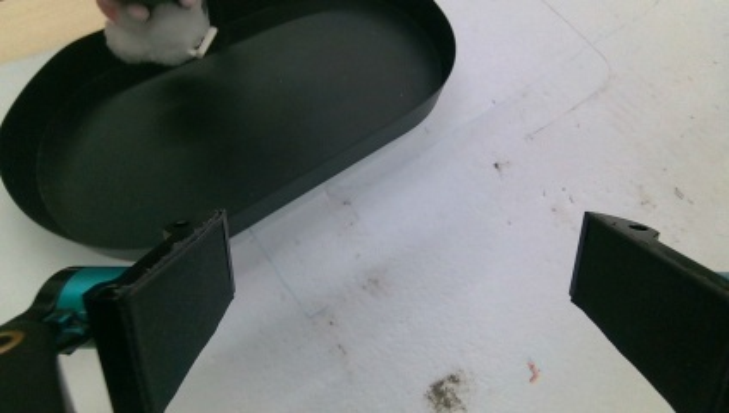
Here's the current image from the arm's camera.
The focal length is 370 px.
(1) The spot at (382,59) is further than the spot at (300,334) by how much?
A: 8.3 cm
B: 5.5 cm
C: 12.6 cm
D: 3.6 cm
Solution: A
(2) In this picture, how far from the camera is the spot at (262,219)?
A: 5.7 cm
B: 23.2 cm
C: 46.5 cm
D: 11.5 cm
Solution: B
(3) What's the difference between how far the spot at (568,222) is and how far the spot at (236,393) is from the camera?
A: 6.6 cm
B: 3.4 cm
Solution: A
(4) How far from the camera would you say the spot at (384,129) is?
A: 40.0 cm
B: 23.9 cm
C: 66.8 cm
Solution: B
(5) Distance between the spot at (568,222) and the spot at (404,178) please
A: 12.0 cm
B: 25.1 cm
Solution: A
